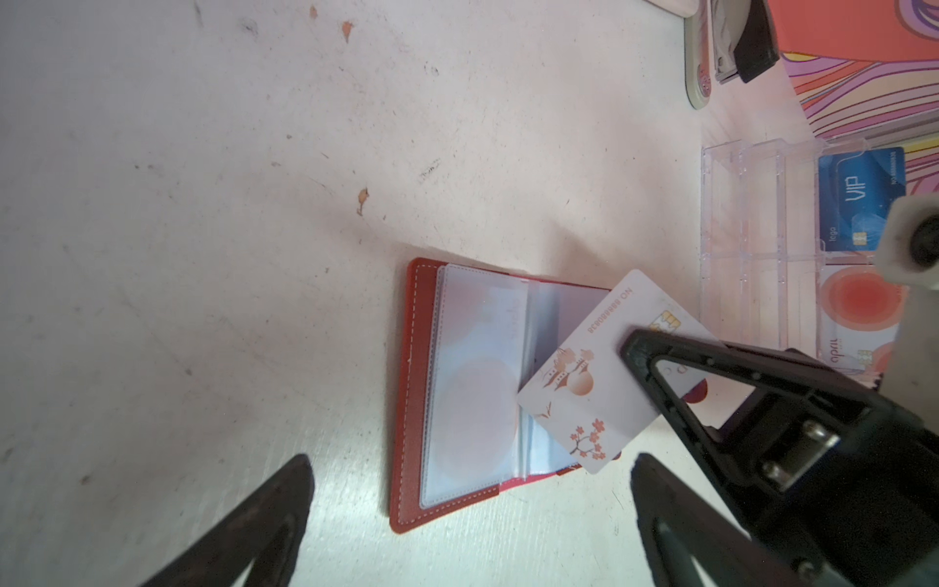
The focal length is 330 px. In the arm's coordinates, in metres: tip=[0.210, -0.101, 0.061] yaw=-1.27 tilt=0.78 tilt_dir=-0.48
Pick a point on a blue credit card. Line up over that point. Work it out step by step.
Blue credit card: pixel (856, 198)
Spot straight below the gripper: (400, 428)
Gap right in the picture ≈ 0.386 m
Gap up in the picture ≈ 0.135 m
Picture right, in the arm's axes = (cos(yaw), sin(yaw)) = (cos(-1.27), sin(-1.27)) = (0.296, -0.955)
Picture up, in the arm's axes = (-sin(yaw), cos(yaw)) = (0.955, 0.296)
Move = gap right * picture right + gap up * picture up = 0.386 * (0.296, -0.955) + 0.135 * (0.955, 0.296) = (0.243, -0.329) m
Target = tip + move = (0.210, -0.101) + (0.243, -0.329) = (0.453, -0.430) m
Distance to move = sqrt(0.243^2 + (-0.329)^2) = 0.409 m
Lined up already (within 0.02 m)? 0.409 >= 0.02, so no
